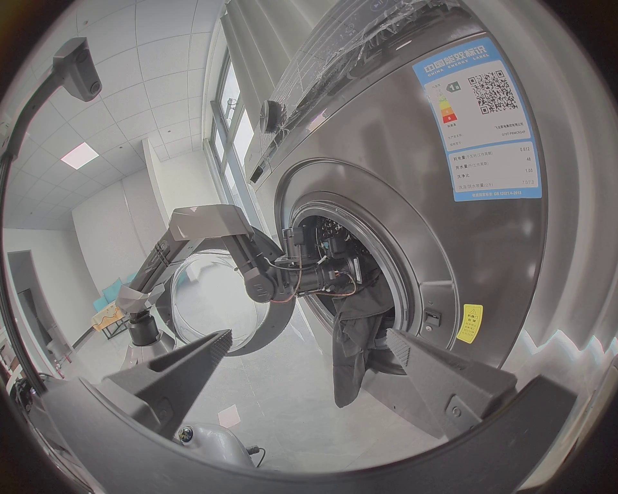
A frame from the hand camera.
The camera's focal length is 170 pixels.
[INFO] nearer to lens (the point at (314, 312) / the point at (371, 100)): point at (371, 100)
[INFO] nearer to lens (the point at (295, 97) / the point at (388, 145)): point at (388, 145)
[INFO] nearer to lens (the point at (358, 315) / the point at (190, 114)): point at (358, 315)
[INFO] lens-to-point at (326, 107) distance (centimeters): 15.2
